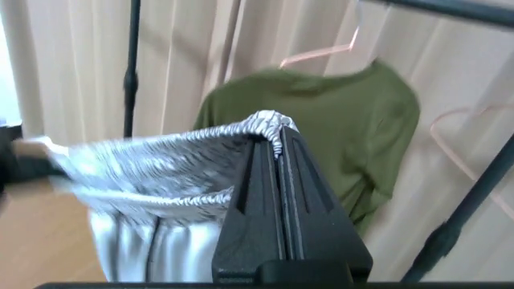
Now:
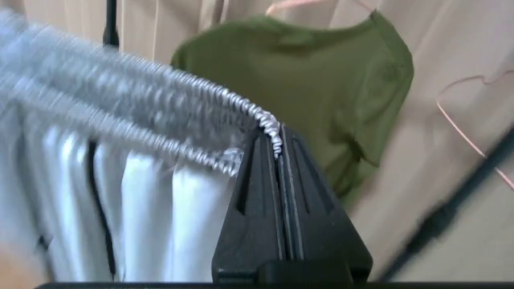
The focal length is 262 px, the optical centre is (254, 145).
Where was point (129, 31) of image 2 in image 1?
[144, 72]
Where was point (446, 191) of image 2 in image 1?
[445, 210]
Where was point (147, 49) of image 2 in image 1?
[161, 87]
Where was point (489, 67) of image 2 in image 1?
[473, 99]
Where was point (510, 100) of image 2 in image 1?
[494, 127]
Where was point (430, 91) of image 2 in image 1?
[423, 121]
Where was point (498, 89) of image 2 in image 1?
[483, 118]
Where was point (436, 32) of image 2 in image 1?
[425, 71]
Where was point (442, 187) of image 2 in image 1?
[441, 206]
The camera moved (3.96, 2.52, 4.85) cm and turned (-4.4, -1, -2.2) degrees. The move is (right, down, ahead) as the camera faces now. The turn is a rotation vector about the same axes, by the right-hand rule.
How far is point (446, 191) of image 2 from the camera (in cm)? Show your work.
Match in image 1: (445, 210)
Lens distortion: small
Corrected for the turn = (445, 210) rotated by (4.4, 1, 2.2) degrees = (446, 197)
Shift in y = 197 - 191 = 6 px, too small to triangulate
Depth by eye ~ 60.9 cm
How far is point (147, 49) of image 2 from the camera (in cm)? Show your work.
Match in image 1: (161, 87)
Lens distortion: small
Corrected for the turn = (161, 87) rotated by (4.4, 1, 2.2) degrees = (167, 62)
Shift in x = 167 - 147 = 20 px
Pixels from centre = 167 - 254 = -87 px
Depth = (focal length * move right - pixels from centre * move ahead) / shift = (262 * 3.96 - (-87) * 4.85) / 20 = (1037.52 - (-421.95)) / 20 = 1459.47 / 20 = 73.0 cm
